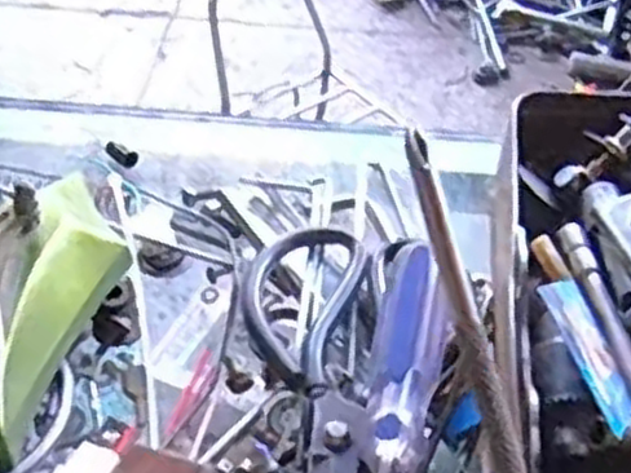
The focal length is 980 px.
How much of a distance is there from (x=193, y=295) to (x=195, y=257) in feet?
0.069

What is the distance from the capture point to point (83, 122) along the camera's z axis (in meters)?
0.534

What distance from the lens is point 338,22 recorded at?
249.1 cm

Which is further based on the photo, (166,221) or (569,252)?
(166,221)

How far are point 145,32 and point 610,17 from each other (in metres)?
1.119

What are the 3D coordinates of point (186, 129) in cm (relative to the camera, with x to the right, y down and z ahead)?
(-6.8, -5.6, 52.8)

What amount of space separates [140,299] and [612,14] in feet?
7.200

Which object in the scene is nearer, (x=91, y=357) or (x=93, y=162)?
(x=91, y=357)

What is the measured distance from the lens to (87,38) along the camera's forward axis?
227.6cm

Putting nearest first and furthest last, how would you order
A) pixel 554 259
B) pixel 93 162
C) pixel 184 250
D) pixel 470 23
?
pixel 554 259
pixel 184 250
pixel 93 162
pixel 470 23

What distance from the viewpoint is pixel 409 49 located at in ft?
7.914

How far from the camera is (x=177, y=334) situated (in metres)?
0.431

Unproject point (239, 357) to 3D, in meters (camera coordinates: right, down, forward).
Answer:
(-0.032, 0.051, 0.416)

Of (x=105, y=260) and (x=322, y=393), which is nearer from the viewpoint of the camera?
(x=322, y=393)

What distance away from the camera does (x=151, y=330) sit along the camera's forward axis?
1.410 ft

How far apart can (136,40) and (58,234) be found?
1966mm

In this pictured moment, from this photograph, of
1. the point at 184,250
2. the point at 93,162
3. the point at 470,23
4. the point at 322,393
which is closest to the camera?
the point at 322,393

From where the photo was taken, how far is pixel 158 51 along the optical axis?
2286 millimetres

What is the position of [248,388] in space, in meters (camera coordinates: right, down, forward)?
(-0.027, 0.063, 0.405)

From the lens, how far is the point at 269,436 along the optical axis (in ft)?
1.277

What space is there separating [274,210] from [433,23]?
6.929 ft

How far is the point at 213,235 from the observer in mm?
472

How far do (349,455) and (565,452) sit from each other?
7.9 cm
